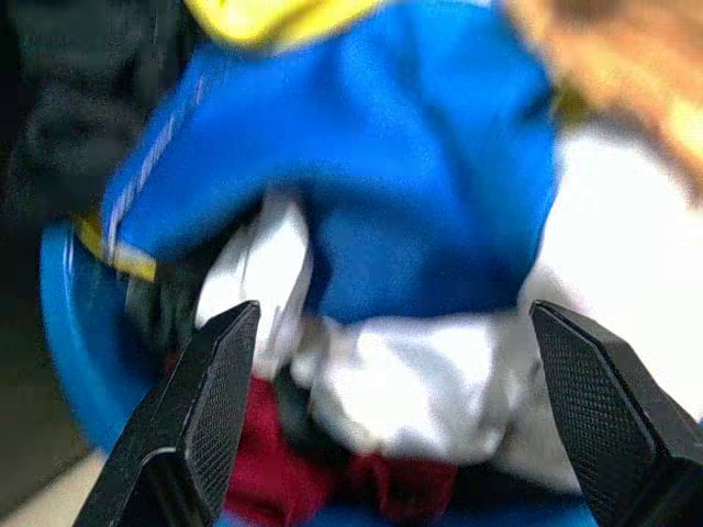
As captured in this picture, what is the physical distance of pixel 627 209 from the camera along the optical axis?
121 mm

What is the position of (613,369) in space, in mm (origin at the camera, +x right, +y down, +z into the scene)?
(46, 20, 79)

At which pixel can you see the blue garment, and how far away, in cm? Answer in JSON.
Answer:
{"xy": [374, 165], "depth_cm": 12.4}

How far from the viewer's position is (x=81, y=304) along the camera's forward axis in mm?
168

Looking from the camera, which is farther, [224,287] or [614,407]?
[224,287]

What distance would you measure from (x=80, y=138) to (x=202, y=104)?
0.060 m

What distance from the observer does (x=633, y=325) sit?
0.382 ft

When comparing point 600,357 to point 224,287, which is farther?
point 224,287

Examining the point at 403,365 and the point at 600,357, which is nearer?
the point at 600,357

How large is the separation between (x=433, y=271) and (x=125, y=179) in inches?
4.29

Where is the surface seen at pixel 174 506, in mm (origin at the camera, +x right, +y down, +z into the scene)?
(-28, 39, 69)

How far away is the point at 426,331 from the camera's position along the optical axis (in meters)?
0.142

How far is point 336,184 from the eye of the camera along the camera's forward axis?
12.7 cm

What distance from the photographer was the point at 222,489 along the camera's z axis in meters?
0.080

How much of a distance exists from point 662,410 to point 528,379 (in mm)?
63

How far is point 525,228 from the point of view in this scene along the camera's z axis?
4.75 inches

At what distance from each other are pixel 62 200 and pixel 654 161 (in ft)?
0.671

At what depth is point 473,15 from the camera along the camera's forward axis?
0.431 ft
